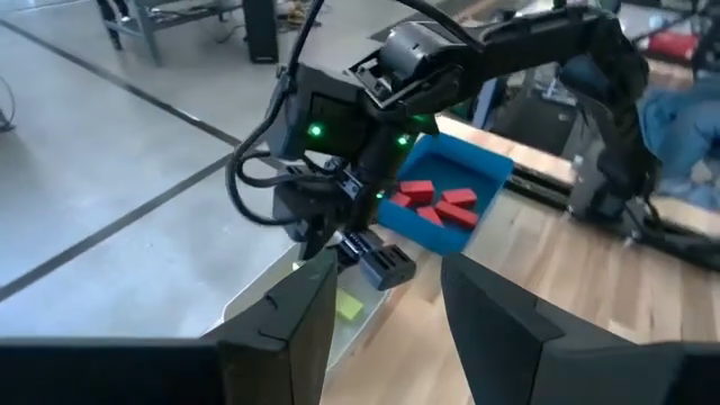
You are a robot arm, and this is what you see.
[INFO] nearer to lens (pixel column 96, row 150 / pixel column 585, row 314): pixel column 585, row 314
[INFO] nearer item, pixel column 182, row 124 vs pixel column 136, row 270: pixel column 136, row 270
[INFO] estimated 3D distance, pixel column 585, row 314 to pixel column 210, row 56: 360 cm
